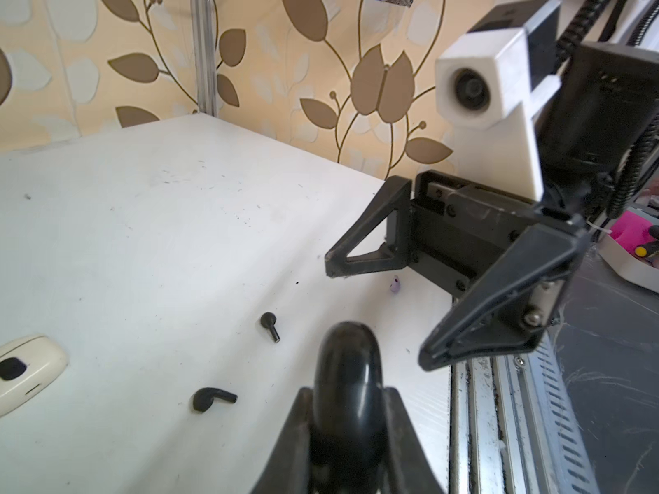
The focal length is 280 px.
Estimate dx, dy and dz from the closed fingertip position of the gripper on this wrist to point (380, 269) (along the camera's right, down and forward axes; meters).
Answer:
(0.031, -0.036, 0.101)

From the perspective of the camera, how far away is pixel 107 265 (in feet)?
1.075

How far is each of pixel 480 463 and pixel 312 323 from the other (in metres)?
0.195

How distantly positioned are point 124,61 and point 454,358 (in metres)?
0.785

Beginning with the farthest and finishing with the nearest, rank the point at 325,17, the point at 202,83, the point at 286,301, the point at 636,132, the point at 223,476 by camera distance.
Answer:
the point at 202,83 > the point at 325,17 > the point at 286,301 > the point at 223,476 > the point at 636,132

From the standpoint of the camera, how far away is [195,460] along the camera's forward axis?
0.207 m

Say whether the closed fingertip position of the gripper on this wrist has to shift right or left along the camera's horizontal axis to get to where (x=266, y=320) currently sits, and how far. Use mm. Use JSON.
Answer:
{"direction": "left", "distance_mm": 71}

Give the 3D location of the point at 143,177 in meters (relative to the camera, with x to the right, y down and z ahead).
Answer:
(-0.305, -0.108, 0.481)

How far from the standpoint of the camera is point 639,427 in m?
0.275

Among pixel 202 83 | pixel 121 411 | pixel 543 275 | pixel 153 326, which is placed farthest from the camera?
pixel 202 83

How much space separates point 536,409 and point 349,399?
1.039ft

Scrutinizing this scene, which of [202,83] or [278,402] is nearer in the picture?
[278,402]

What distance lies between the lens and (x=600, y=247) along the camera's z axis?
1.841 ft

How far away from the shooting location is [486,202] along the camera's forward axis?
0.149 m

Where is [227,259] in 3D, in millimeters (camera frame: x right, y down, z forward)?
(-130, 16, 368)

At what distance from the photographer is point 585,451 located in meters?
0.248

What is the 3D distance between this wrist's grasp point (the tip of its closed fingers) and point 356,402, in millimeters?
28

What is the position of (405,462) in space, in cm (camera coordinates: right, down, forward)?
(1.8, 4.7, 6.3)

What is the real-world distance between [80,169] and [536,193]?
603mm

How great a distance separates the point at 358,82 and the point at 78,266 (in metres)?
0.612

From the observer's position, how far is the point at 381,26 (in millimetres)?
581

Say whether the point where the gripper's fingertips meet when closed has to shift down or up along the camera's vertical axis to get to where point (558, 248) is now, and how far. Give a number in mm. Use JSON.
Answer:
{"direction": "up", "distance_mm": 50}

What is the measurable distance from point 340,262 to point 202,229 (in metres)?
0.301

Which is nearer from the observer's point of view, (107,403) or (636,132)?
(636,132)

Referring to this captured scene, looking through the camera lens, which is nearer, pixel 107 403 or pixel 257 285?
pixel 107 403

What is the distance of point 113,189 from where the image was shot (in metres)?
0.439

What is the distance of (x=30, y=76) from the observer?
0.484 meters
